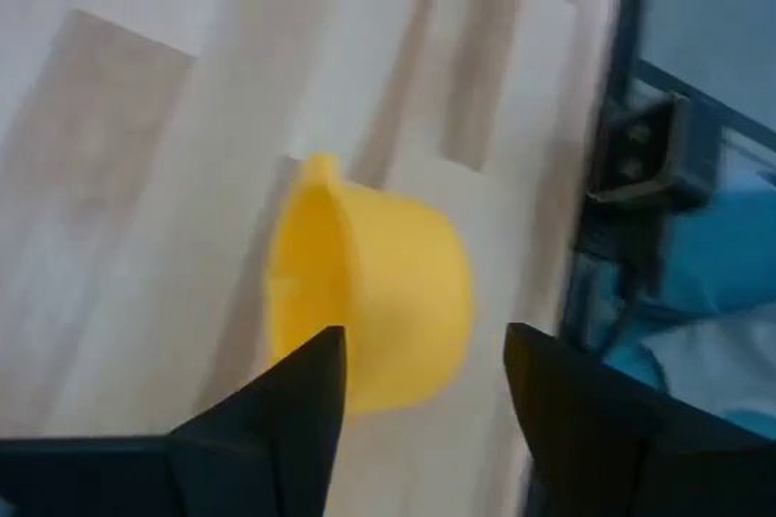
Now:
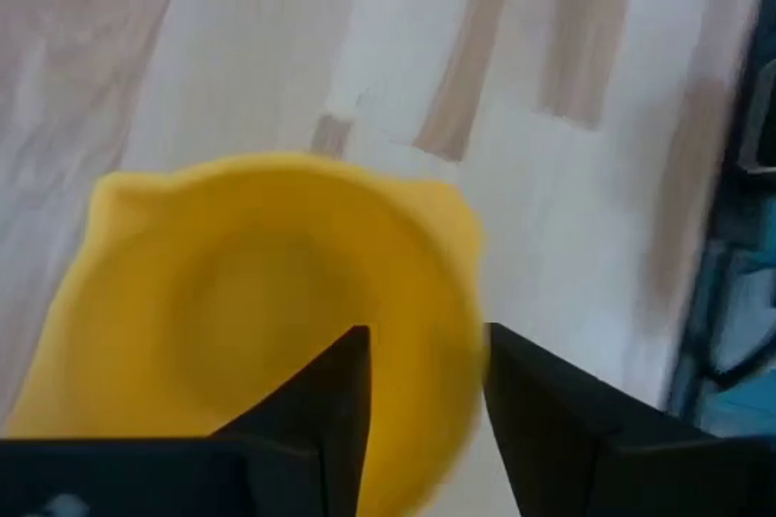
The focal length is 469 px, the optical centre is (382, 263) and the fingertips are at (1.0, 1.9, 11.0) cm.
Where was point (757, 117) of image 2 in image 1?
[602, 162]
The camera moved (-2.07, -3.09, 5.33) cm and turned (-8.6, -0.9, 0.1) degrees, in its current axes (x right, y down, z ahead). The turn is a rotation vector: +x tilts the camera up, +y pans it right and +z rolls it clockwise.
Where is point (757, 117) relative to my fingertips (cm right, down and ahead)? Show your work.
Same point in image 1: (602, 162)
Lens distortion: small
Corrected for the turn = (602, 162) rotated by (8.6, 0.9, -0.1) degrees = (621, 84)
Parallax in x = 621 − 757 = -136 px
Pixels from centre = 621 − 382 = 239 px
Depth = (focal length × move right − pixels from centre × move ahead) ÷ parallax = (469 × (-2.07) − 239 × 5.33) ÷ (-136) = (-970.83 − 1273.87) ÷ (-136) = -2244.7 ÷ (-136) = 16.5 cm
Right of the camera ≈ 13.4 cm
Down from the camera ≈ -5.2 cm
From the fingertips = (right, down, depth) − fingertips = (13.4, -5.2, 16.5) − (1.0, 1.9, 11.0) = (12.4, -7.1, 5.5) cm
If I closed now, would that point be between the fingertips? no
